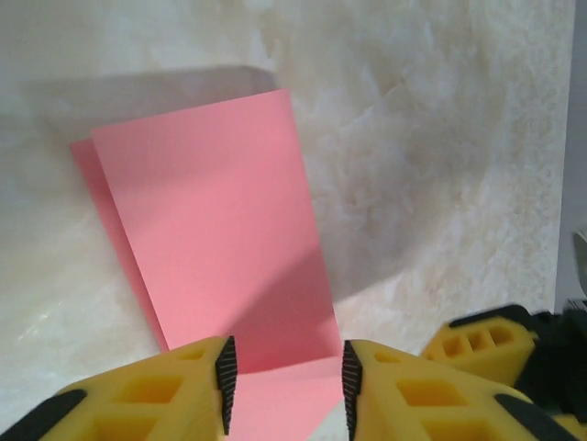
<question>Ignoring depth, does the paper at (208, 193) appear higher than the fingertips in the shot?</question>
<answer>yes</answer>
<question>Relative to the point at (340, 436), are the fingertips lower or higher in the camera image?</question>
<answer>higher</answer>
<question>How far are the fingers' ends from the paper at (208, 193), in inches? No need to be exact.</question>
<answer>3</answer>
